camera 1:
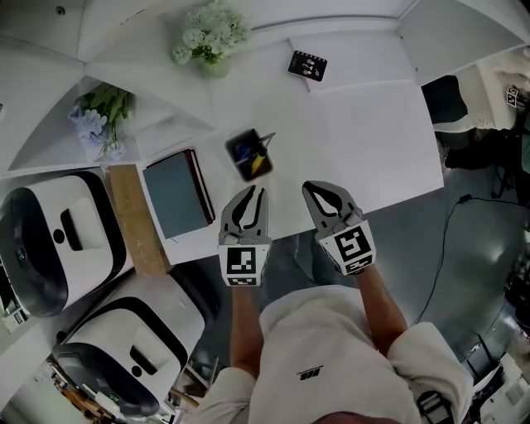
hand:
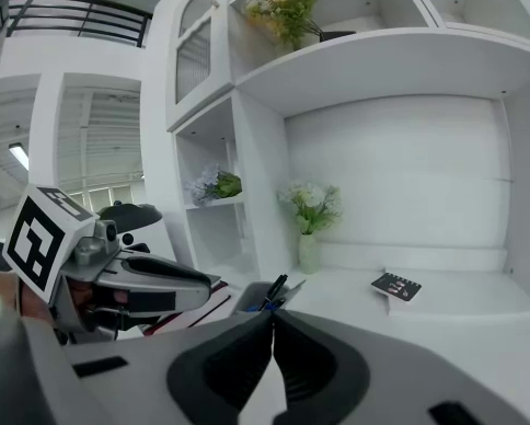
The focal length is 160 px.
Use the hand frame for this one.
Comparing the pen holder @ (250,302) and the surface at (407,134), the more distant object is the surface at (407,134).
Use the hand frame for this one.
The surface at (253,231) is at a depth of 14.4 inches.
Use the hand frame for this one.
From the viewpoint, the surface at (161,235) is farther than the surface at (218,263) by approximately 8.2 inches.
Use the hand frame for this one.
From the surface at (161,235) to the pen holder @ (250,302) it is 29.8 inches.
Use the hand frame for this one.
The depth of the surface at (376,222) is 16.8 inches.
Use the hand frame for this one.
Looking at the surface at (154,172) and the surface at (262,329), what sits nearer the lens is the surface at (262,329).
